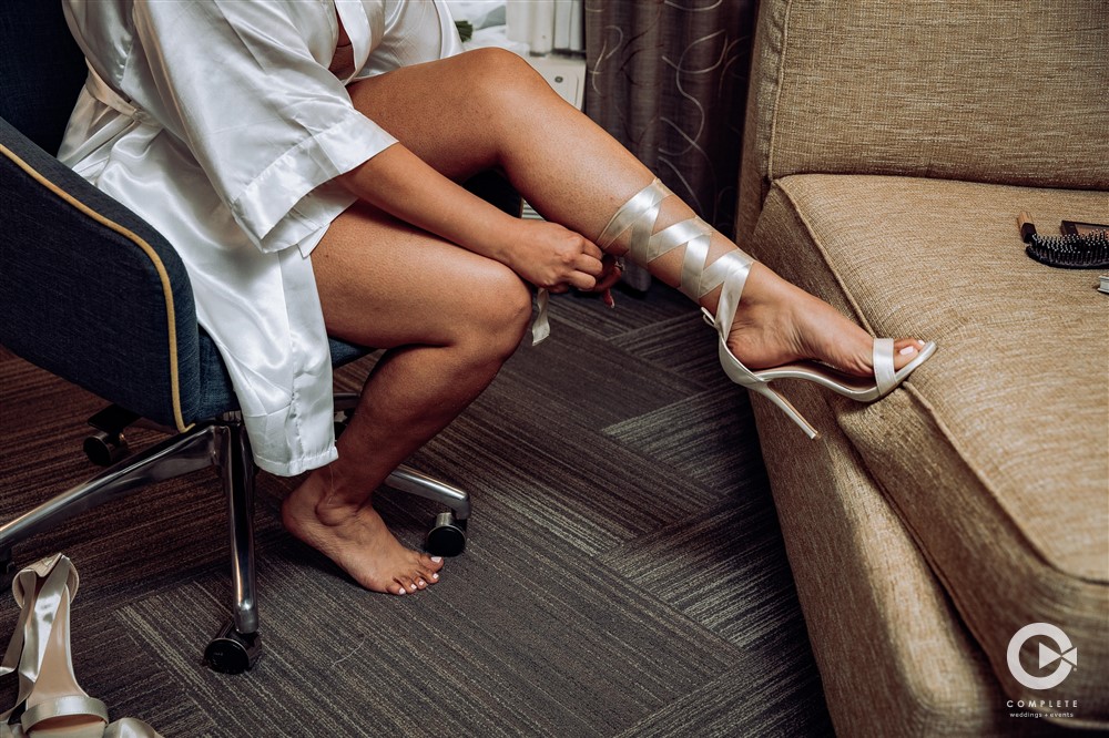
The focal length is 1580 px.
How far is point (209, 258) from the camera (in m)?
1.62
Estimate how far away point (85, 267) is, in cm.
152.3
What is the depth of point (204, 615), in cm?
180.0
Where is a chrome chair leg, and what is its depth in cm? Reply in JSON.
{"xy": [240, 524], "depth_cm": 177.1}
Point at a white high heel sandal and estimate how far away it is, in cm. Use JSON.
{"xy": [730, 299], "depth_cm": 169.4}
